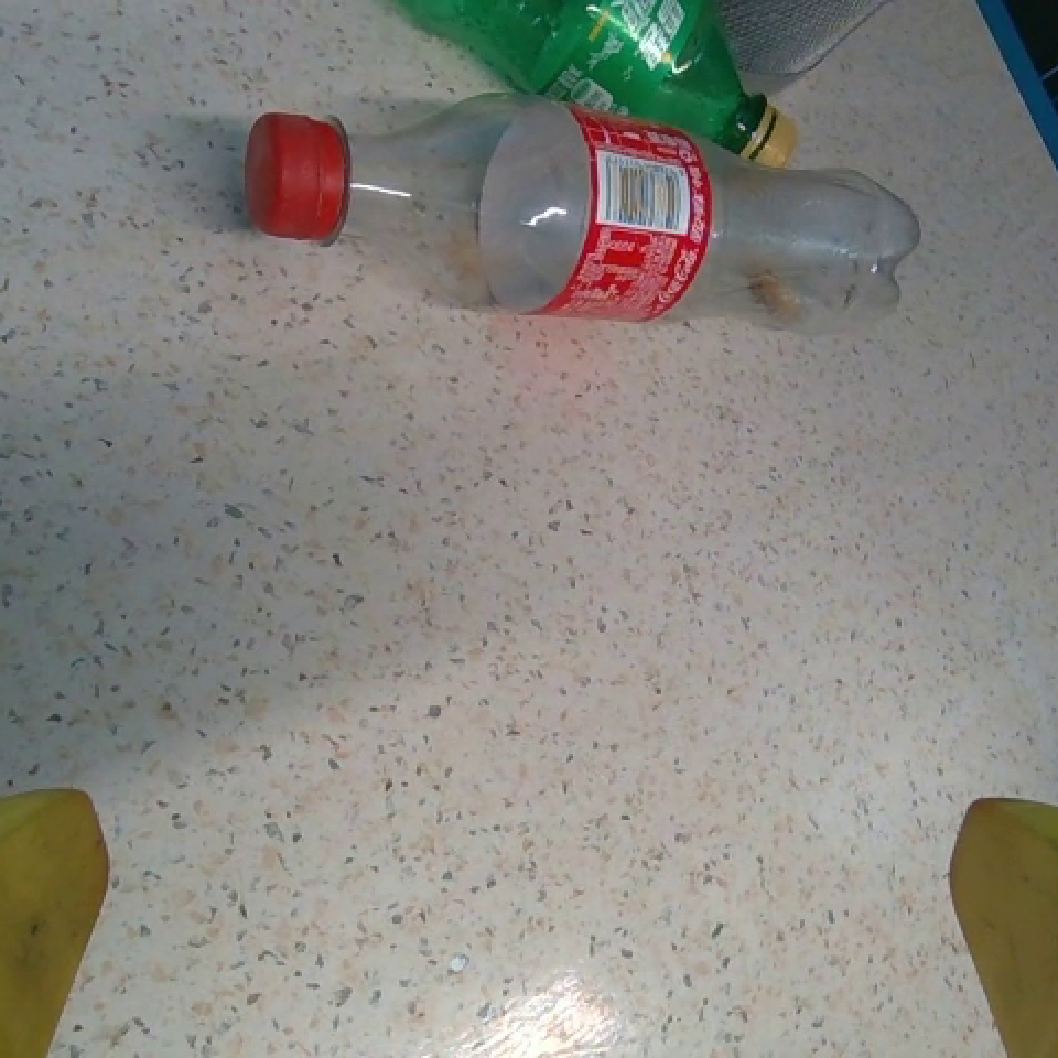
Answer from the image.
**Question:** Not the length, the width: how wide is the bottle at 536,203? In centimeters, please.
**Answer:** around 5.6 centimeters

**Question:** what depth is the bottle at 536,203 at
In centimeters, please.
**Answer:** around 23.4 centimeters

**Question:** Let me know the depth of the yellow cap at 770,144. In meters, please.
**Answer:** around 0.316 meters

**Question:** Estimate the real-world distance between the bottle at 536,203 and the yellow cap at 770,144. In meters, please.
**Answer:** around 0.132 meters

